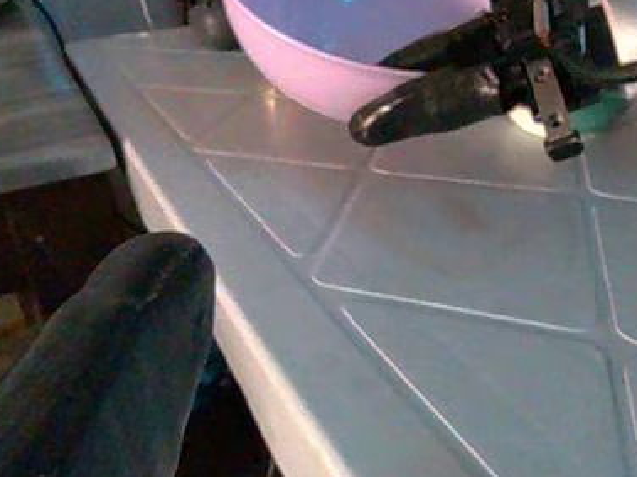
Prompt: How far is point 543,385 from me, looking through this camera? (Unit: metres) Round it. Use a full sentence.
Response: From where the picture was taken, point 543,385 is about 0.19 metres away.

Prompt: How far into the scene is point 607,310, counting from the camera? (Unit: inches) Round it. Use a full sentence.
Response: Point 607,310 is at a depth of 9 inches.

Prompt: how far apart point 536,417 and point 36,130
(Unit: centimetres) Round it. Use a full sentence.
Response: Point 536,417 and point 36,130 are 37 centimetres apart.

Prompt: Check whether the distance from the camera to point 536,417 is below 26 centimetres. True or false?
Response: True

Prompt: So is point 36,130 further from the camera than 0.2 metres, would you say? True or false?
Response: True

